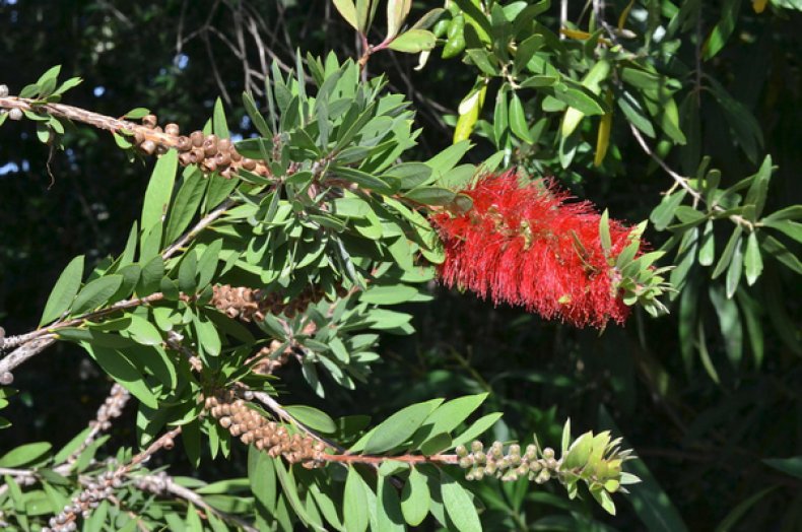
Find the depth of the green leaf seen at (159, 191).
(1) 695 millimeters (2) 1171 millimeters
(1) 695 millimeters
Checking: how far is the green leaf seen at (159, 191) from the bright red flower brush seen at (533, 251)?
(1) 88 millimeters (2) 176 millimeters
(2) 176 millimeters
distance from camera to the bright red flower brush seen at (533, 251)?
(1) 319 millimeters (2) 1328 millimeters (3) 650 millimeters
(3) 650 millimeters
please estimate depth for the spot at pixel (277, 153)
(1) 2225 millimeters (2) 632 millimeters (3) 1186 millimeters
(2) 632 millimeters
How far is the spot at pixel (552, 259) from me, looking through this camera?
(1) 424 millimeters (2) 649 millimeters
(2) 649 millimeters
Say the depth of the spot at pixel (325, 171).
(1) 2089 millimeters (2) 632 millimeters (3) 942 millimeters (4) 1402 millimeters
(2) 632 millimeters
How far does the camera sit from the spot at pixel (621, 252)?
(1) 1303 millimeters (2) 915 millimeters (3) 1854 millimeters (4) 643 millimeters
(4) 643 millimeters
